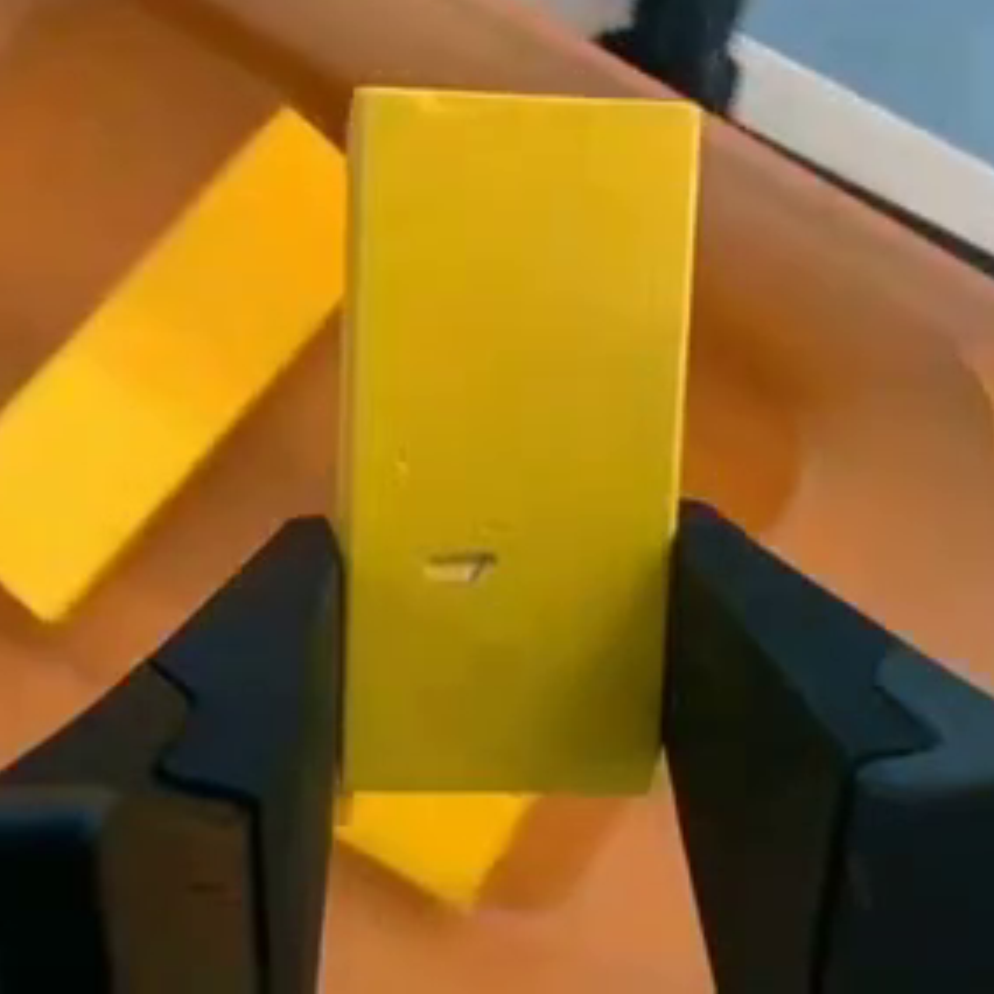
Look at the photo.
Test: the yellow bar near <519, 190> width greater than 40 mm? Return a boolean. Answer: False
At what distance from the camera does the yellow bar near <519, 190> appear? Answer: 91 mm.
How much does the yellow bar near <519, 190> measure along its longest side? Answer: 56 mm.
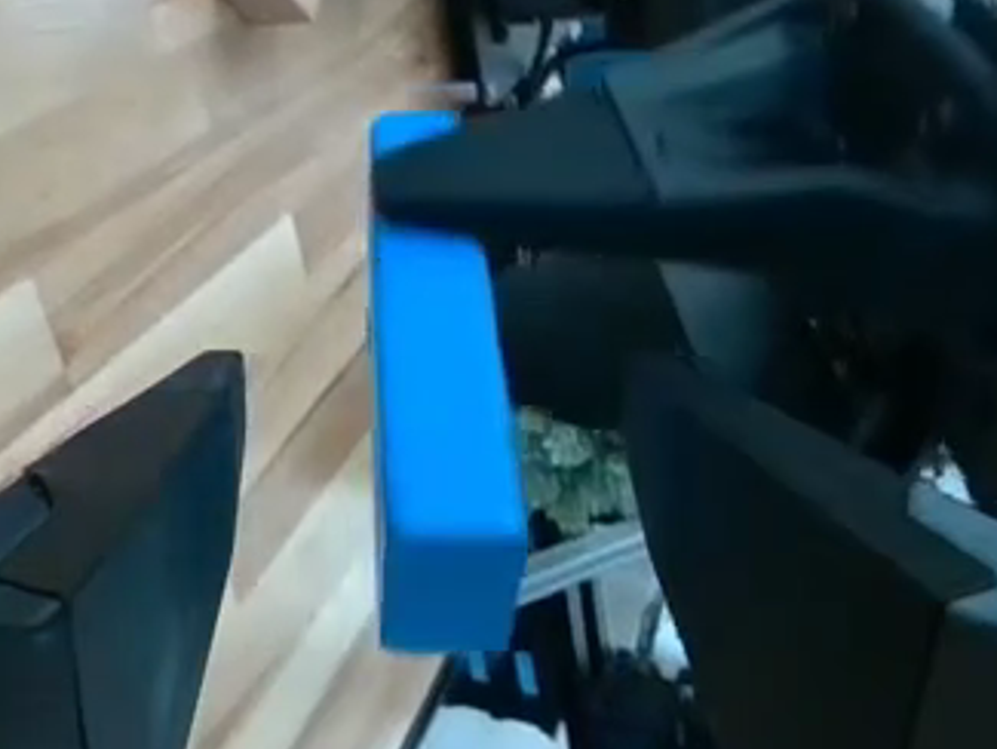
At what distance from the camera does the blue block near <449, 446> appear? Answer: 108 mm.
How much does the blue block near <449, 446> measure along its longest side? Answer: 52 mm.
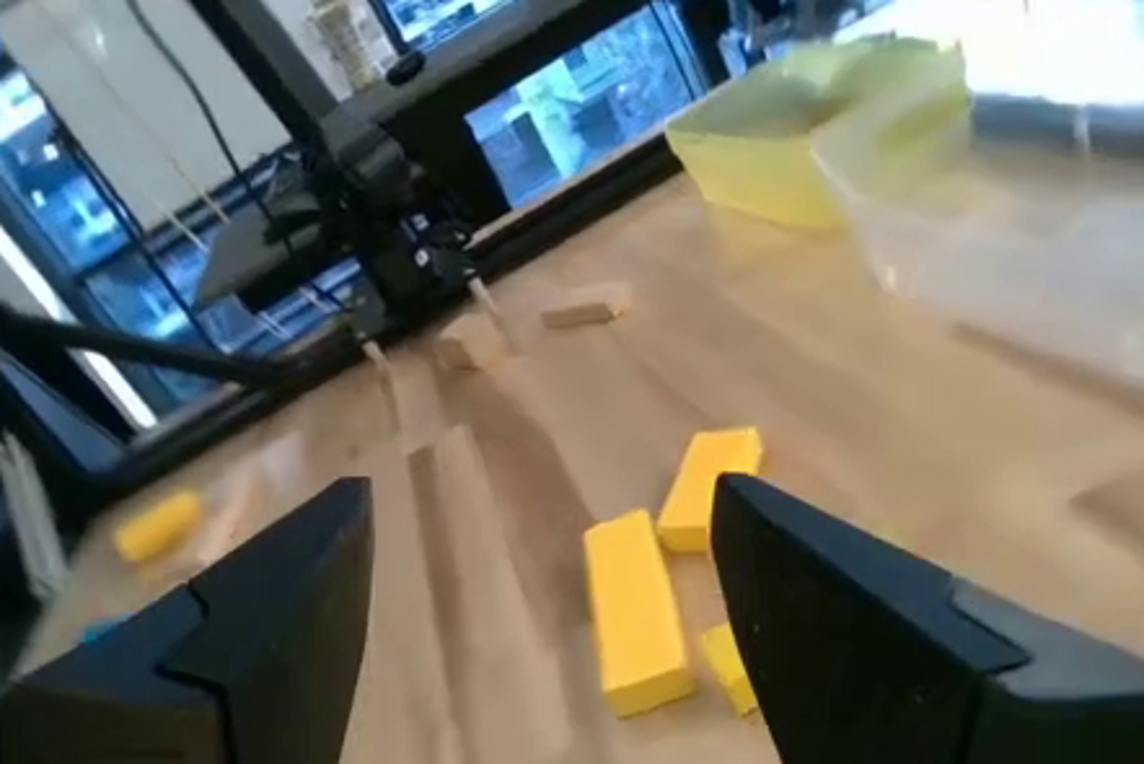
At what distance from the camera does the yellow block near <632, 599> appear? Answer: 320 mm.
